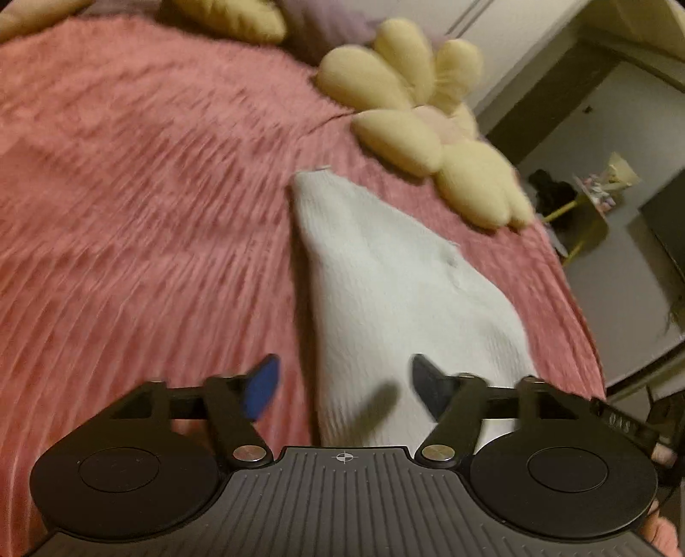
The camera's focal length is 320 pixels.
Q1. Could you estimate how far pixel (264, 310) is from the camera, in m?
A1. ~0.214 m

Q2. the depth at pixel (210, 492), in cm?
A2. ~4.7 cm

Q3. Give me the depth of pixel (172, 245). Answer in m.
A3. ~0.208 m

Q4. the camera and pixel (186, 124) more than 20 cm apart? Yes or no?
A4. yes

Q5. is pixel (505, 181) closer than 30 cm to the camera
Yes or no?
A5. no

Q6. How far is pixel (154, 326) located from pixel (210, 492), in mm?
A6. ~150 mm

